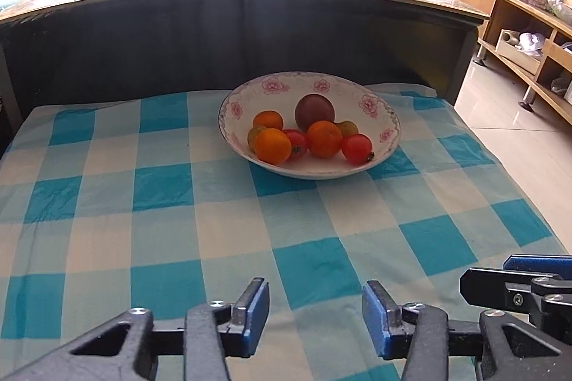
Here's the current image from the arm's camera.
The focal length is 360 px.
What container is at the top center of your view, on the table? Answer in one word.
Bowl
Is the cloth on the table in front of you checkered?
Yes, it is.
I'd like the distance from the camera to the floral-rimmed bowl at (375, 104). In centimetres, please.
37.8
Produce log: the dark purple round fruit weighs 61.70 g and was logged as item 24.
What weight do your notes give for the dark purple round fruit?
The dark purple round fruit is listed at 61.70 g.
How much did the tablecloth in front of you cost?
Can't tell from the photo.
Am I right that the fruits at (312, 136) is wider than 4.9 centimetres?
No
